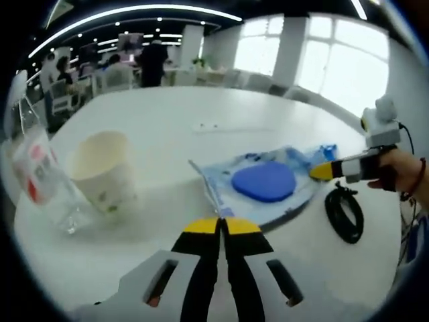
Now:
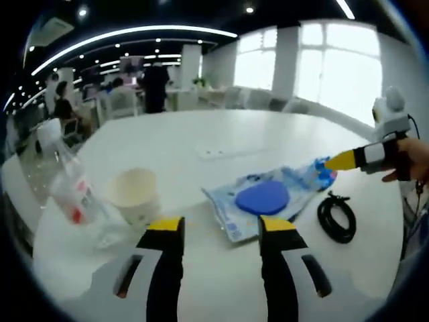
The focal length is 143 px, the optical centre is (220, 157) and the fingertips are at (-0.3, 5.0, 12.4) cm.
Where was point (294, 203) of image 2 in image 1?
[302, 190]
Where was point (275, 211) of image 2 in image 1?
[280, 198]
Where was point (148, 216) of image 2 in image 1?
[112, 194]
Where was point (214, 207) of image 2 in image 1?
[206, 186]
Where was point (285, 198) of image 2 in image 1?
[291, 183]
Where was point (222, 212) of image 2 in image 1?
[215, 194]
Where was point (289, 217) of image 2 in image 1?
[297, 205]
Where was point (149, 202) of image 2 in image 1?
[106, 173]
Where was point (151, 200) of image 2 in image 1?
[109, 171]
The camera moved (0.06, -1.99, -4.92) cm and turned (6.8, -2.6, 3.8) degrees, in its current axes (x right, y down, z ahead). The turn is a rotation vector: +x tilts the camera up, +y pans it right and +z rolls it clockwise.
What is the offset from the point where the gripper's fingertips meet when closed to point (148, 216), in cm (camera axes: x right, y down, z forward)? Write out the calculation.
Same point in image 1: (112, 194)
Lens distortion: too large to triangulate
Depth ≈ 13.8 cm
Right of the camera ≈ -8.3 cm
Down from the camera ≈ 6.8 cm
From the fingertips = (right, down, depth) - fingertips = (-8.3, 6.8, 13.8) - (-0.3, 5.0, 12.4) = (-8.0, 1.8, 1.4) cm
Would the fingertips close on that exact spot? no
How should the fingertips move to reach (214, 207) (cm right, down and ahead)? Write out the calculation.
Same point in image 1: (206, 186)
Lens distortion: small
Corrected for the turn = (206, 186) rotated by (-6.8, 2.6, -3.8) degrees = (215, 205)
Shift in y = 205 - 207 = -2 px, too small to triangulate
Depth ≈ 19.9 cm
Right of the camera ≈ -0.9 cm
Down from the camera ≈ 7.4 cm
From the fingertips = (right, down, depth) - fingertips = (-0.9, 7.4, 19.9) - (-0.3, 5.0, 12.4) = (-0.6, 2.4, 7.5) cm
Would the fingertips close on that exact spot? no
